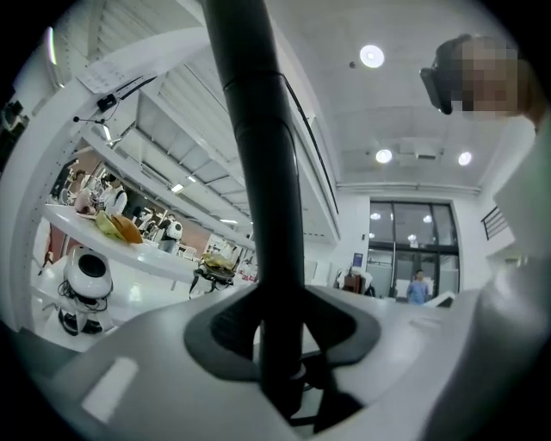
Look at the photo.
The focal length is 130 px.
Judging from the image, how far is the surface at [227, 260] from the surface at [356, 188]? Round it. It comes to 537 cm.
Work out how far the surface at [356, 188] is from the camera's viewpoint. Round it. The surface at [356, 188] sits about 474 cm away.
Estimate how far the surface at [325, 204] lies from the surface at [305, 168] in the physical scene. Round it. 118 cm or so.
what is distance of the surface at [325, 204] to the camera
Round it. The camera is 277 cm from the surface at [325, 204].
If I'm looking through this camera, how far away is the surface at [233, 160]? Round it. 239 cm.
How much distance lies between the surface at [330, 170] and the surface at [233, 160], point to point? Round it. Straight line: 362 cm.
